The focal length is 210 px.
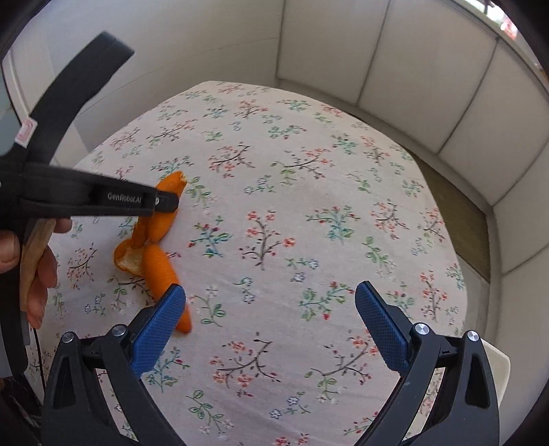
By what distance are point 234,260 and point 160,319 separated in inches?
4.24

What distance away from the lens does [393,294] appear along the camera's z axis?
17.7 centimetres

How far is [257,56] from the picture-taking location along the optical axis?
0.626 m

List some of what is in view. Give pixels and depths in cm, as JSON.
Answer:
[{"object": "flowered tablecloth", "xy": [292, 212], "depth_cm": 21.4}]

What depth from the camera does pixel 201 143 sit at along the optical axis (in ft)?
0.830

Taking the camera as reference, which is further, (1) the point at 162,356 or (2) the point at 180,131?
(2) the point at 180,131

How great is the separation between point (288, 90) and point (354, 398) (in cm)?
109.5

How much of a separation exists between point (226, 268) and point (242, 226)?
0.143 feet

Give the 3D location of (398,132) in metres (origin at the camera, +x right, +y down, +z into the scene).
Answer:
(0.543, -0.402, 0.710)

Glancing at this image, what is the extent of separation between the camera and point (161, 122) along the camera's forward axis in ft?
0.926

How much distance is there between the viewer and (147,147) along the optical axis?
25.1cm

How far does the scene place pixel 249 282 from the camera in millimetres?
176

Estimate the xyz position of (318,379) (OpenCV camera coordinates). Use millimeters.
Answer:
(39, 124, 137)

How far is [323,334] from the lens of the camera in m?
0.157

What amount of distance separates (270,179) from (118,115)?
443 mm

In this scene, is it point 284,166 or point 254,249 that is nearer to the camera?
point 254,249

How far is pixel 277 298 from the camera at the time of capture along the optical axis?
17.1 cm
